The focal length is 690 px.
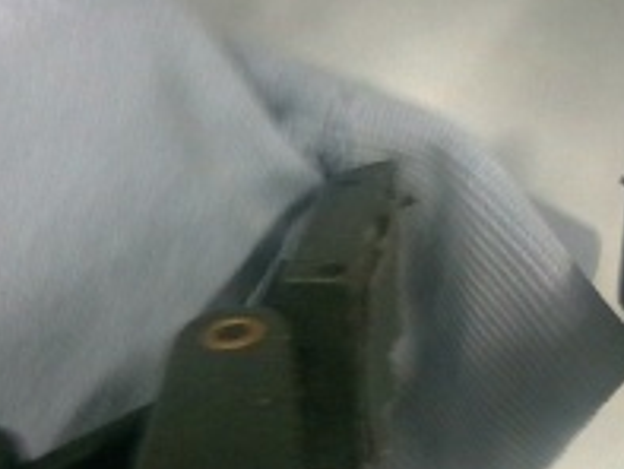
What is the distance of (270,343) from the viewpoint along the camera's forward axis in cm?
7.2

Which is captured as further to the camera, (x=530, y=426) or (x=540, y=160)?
(x=540, y=160)

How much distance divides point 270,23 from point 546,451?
100 mm

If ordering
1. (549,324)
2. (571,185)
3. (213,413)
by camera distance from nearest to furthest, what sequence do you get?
(213,413) < (549,324) < (571,185)

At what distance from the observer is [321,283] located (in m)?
0.078

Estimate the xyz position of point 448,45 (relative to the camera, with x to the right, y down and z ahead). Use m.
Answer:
(0.030, -0.042, 0.150)

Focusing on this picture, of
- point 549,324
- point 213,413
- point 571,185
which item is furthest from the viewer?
point 571,185

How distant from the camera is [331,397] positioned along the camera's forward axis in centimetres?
8.0

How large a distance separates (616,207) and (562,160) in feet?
0.052

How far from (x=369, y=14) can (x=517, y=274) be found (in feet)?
0.252

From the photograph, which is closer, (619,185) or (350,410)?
(350,410)

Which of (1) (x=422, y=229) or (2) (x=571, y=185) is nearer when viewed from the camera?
(1) (x=422, y=229)

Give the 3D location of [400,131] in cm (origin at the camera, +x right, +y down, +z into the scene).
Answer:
(1.5, -1.8, 11.7)

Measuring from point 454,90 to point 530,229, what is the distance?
56 millimetres

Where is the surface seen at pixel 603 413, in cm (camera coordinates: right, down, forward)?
(5.8, 3.6, 13.0)

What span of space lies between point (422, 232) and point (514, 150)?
0.155 ft

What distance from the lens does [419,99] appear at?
0.145 meters

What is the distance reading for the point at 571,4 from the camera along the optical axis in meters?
0.156

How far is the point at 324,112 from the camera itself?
124 mm

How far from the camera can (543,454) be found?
101 mm

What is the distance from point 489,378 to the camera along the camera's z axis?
0.102 m

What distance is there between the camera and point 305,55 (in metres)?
0.146

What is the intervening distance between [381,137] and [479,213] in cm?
2.4
